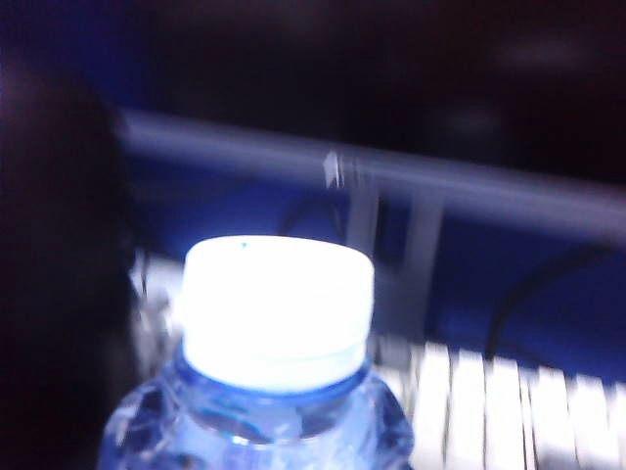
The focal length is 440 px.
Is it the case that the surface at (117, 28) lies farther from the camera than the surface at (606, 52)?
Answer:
yes
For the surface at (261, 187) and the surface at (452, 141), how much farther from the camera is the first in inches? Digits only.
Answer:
6.9
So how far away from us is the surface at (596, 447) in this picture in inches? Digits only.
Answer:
8.9
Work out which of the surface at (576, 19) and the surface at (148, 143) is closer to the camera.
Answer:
surface at (576, 19)
